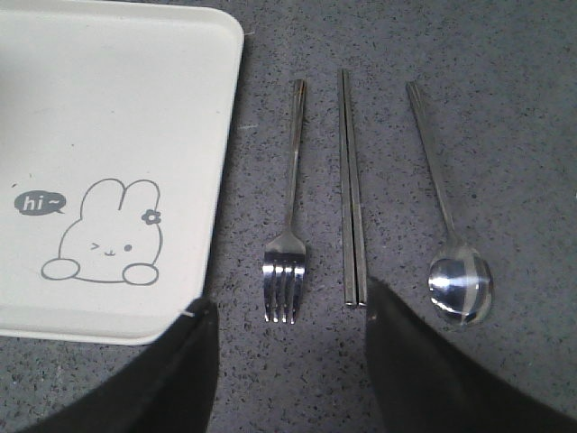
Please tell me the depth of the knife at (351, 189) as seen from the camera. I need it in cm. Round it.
29
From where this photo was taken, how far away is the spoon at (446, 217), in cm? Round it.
28
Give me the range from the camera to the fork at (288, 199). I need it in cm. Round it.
29
